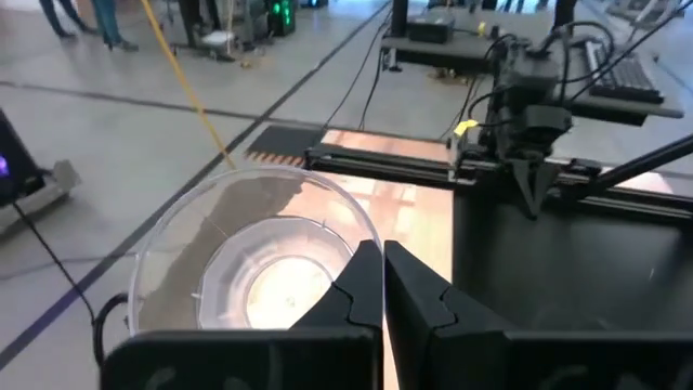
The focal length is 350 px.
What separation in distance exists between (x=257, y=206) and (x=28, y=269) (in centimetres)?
202.0

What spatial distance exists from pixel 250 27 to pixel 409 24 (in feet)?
10.754

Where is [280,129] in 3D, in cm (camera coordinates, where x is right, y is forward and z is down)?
(-48.0, 247.1, -48.7)

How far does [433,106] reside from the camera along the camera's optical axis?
9.292 feet

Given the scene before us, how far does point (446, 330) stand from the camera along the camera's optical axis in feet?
0.186

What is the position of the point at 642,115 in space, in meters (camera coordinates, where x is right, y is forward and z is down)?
(0.755, 0.892, -0.214)

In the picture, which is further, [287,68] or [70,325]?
[287,68]

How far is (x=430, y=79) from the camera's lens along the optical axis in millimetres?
3278

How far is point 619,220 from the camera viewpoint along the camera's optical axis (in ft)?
2.059

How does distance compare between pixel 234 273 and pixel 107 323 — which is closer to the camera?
pixel 234 273

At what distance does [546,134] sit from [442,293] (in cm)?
47.8

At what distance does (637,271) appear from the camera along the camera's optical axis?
0.536m

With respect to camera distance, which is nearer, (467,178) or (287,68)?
(467,178)

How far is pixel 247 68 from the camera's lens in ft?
11.546

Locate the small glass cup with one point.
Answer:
(255,265)

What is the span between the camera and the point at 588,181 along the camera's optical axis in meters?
0.646

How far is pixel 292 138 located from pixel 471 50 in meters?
1.553

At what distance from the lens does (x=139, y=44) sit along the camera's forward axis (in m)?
4.079
